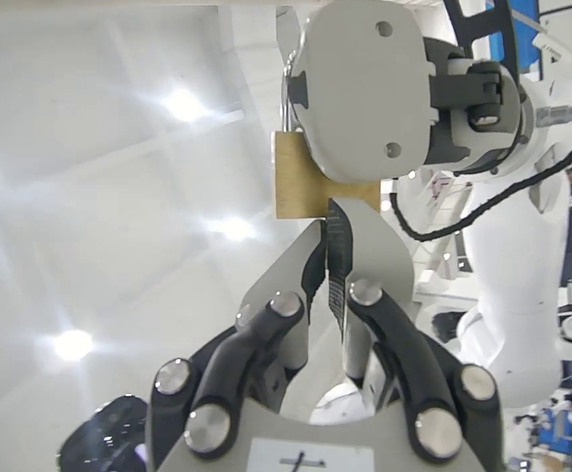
What is the range offset of the spot at pixel (x=13, y=279) behind the spot at pixel (x=534, y=11) in m? Answer: 1.85
Of the spot at pixel (x=31, y=125) and the spot at pixel (x=129, y=238), is the latter farther from the camera? Yes or no? Answer: Yes
How far off is the spot at pixel (x=169, y=120) from whoever took this picture in m? Answer: 4.09
